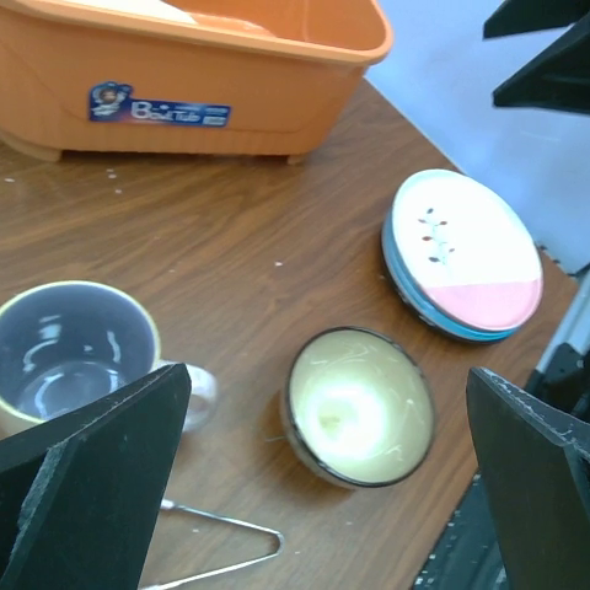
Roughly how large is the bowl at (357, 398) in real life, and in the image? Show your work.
True size ≈ 13.0 cm
Edges: (357, 327), (357, 487)
Size in pixels = 487 - 327 = 160 px
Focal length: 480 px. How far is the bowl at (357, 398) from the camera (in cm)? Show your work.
Depth = focal length × true size / size in pixels = 480 × 13.0 / 160 = 39.0 cm
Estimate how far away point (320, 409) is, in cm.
41.7
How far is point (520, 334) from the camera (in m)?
0.60
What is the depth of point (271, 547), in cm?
35.5
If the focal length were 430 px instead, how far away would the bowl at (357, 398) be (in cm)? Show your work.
Depth = focal length × true size / size in pixels = 430 × 13.0 / 160 = 34.9 cm
